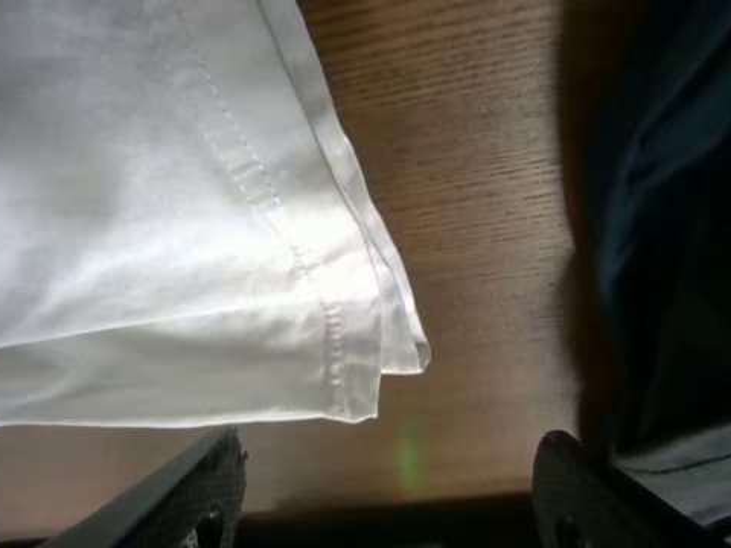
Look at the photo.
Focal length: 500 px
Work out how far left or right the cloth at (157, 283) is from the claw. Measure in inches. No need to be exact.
Left by 3 inches.
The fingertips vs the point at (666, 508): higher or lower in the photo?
Higher.
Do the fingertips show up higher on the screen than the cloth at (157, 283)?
No.
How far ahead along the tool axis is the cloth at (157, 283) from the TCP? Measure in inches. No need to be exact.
3 inches.
